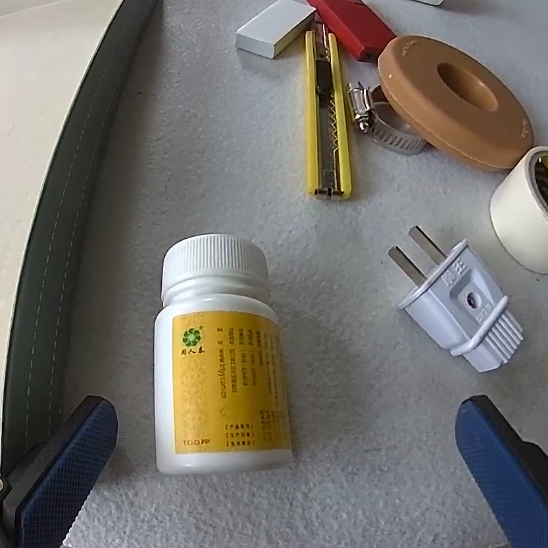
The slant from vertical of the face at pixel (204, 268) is 84°.
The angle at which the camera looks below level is 67°.
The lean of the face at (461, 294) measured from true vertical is 77°.
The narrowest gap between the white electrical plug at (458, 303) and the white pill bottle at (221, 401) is 4.1 cm.
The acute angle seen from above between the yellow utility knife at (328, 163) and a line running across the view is 87°.
